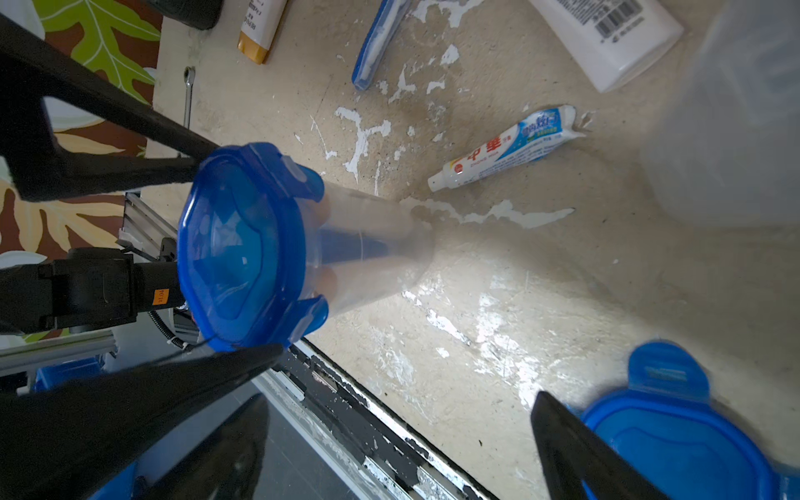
**Test item: indicate whether the bottle at <256, 53> is located left or right of the gripper.**
left

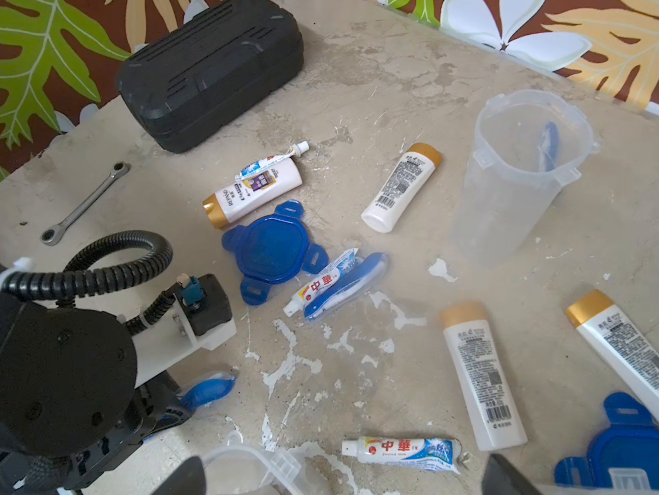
**Test item: indicate whether the toothpaste tube at <425, 453> is located left or right of the gripper.**
right

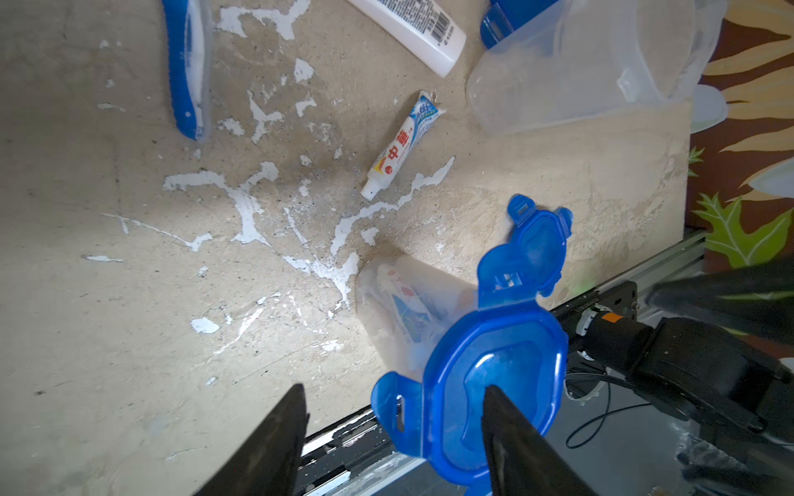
**Test item: indicate whether the blue clip lid at <505, 346> is located left or right of the gripper.**
right

